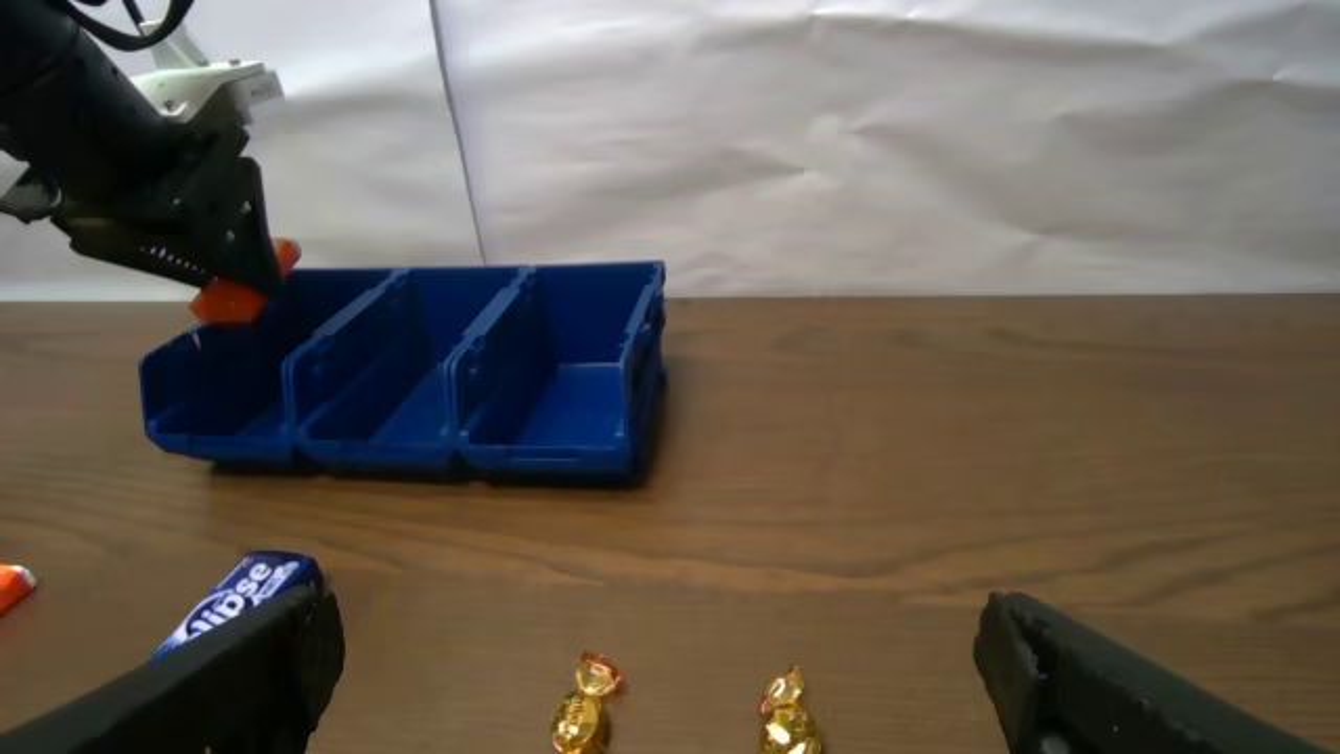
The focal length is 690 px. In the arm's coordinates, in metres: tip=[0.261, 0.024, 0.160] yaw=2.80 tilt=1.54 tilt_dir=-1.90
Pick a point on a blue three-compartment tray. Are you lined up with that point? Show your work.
Blue three-compartment tray: pixel (453, 369)
Spot straight below the gripper: below the picture
Error right in the picture ≈ -0.128 m
Error up in the picture ≈ 0.246 m
Picture right, in the arm's axes = (cos(yaw), sin(yaw)) = (cos(2.80), sin(2.80)) = (-0.942, 0.335)
Picture up, in the arm's axes = (-sin(yaw), cos(yaw)) = (-0.335, -0.942)
Move = error right · picture right + error up · picture up = -0.128 · (-0.942, 0.335) + 0.246 · (-0.335, -0.942) = (0.038, -0.275) m
Target = tip + move = (0.261, 0.024) + (0.038, -0.275) = (0.299, -0.251) m
Length of the move = √(0.038² + (-0.275)²) = 0.278 m
Lined up (within 0.02 m)? 0.278 ≥ 0.02, so no
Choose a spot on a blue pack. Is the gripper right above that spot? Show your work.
Blue pack: pixel (273, 572)
Spot straight below the gripper: below the picture
Error right in the picture ≈ -0.198 m
Error up in the picture ≈ 0.153 m
Picture right, in the arm's axes = (cos(yaw), sin(yaw)) = (cos(2.80), sin(2.80)) = (-0.942, 0.335)
Picture up, in the arm's axes = (-sin(yaw), cos(yaw)) = (-0.335, -0.942)
Move = error right · picture right + error up · picture up = -0.198 · (-0.942, 0.335) + 0.153 · (-0.335, -0.942) = (0.135, -0.210) m
Target = tip + move = (0.261, 0.024) + (0.135, -0.210) = (0.396, -0.186) m
Length of the move = √(0.135² + (-0.210)²) = 0.250 m
Lined up (within 0.02 m)? 0.250 ≥ 0.02, so no
